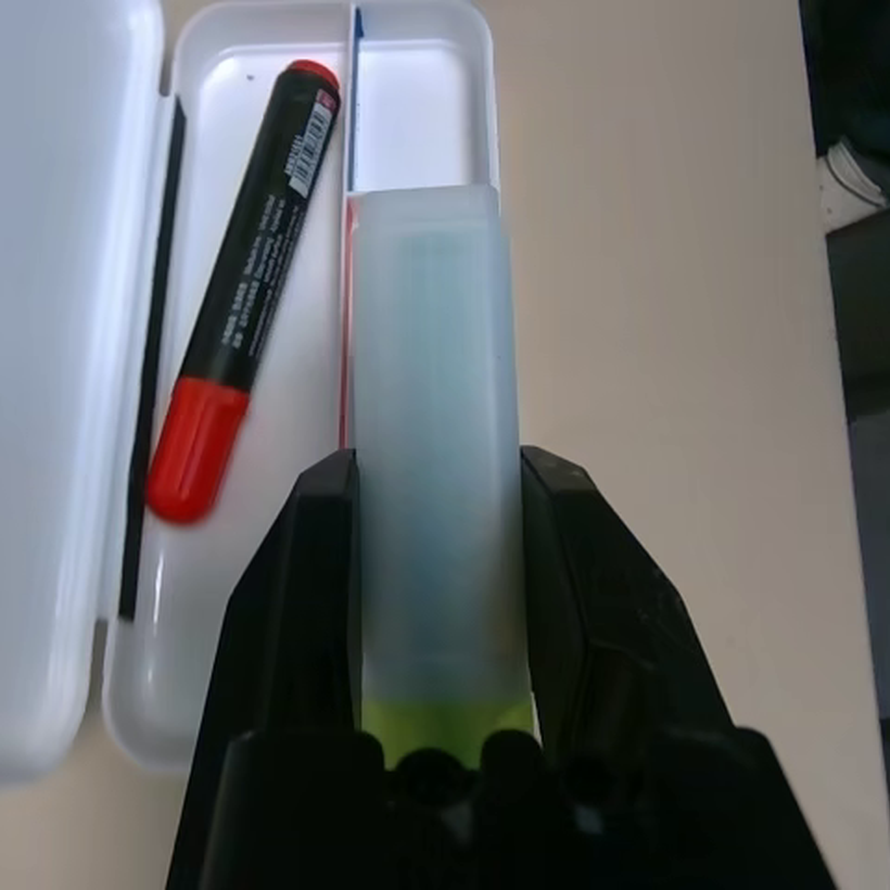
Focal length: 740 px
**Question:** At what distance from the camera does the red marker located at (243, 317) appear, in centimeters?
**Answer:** 17.4

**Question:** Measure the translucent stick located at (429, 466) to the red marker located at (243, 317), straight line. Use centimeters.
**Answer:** 7.9

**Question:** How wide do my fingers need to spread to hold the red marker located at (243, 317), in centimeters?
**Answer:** 1.7

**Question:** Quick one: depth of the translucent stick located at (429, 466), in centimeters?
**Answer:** 11.5

